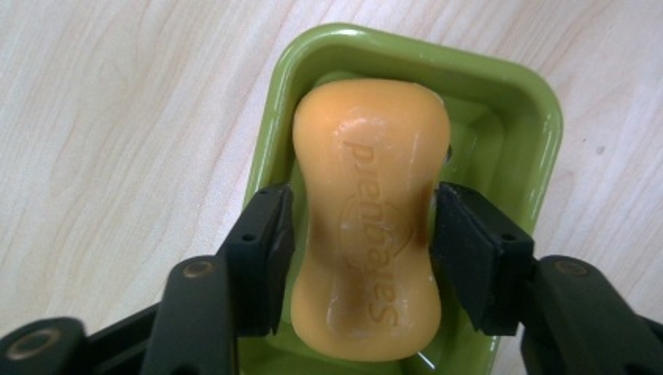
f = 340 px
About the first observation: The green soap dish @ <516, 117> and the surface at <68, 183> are 0.18m apart.
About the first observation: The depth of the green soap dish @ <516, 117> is 0.11m.
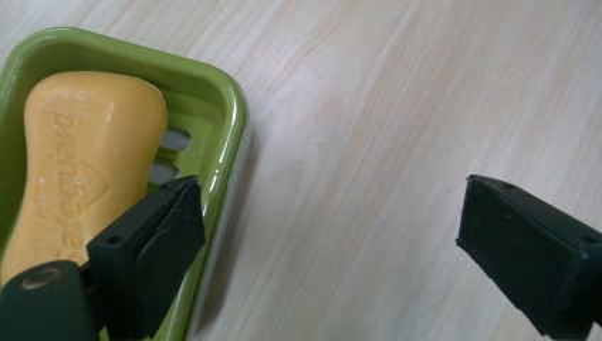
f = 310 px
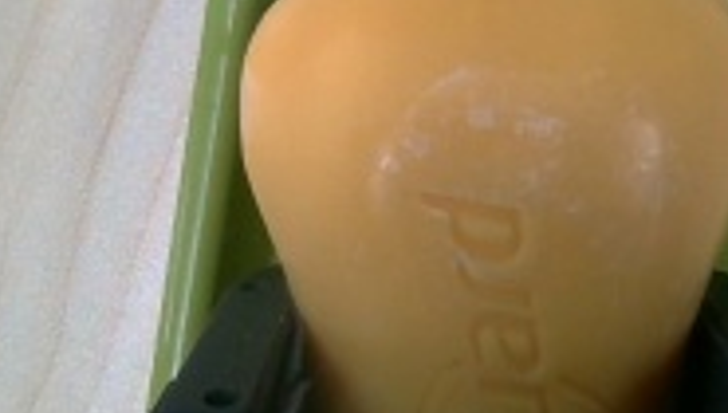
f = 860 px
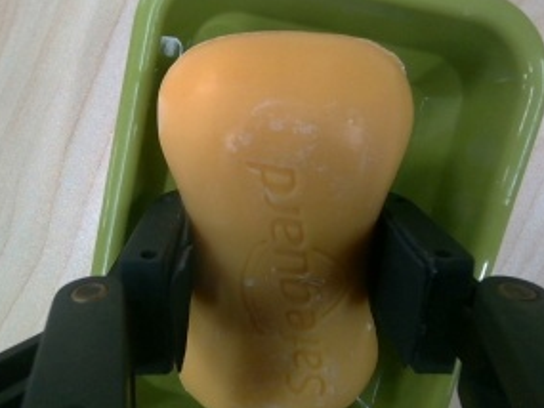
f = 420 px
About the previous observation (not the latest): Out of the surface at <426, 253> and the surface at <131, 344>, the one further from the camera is the surface at <131, 344>.
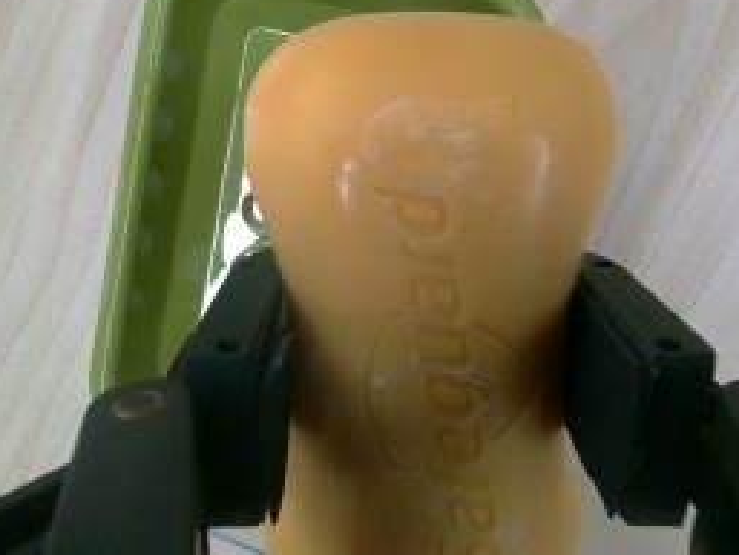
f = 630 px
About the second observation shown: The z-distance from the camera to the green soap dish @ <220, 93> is 0.12m.
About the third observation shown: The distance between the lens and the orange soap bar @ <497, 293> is 0.08m.
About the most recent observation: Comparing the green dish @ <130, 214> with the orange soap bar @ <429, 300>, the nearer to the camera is the orange soap bar.
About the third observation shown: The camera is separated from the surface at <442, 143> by 0.07m.
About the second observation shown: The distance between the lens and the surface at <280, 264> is 0.15m.
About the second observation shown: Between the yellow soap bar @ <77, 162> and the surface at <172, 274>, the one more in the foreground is the surface at <172, 274>.
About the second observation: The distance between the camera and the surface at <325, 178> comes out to 0.16m.
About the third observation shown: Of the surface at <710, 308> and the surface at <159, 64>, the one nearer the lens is the surface at <710, 308>.
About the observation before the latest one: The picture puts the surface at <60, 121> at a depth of 0.12m.
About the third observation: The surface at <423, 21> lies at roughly 0.08m from the camera.
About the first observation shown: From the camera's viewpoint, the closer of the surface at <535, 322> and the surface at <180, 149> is the surface at <535, 322>.
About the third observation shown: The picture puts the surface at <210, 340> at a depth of 0.08m.
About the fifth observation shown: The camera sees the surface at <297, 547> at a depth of 0.09m.
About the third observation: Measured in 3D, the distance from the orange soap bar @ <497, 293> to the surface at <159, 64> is 0.09m.
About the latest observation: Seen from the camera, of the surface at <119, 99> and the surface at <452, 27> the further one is the surface at <119, 99>.
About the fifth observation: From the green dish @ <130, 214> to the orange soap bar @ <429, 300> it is 0.09m.
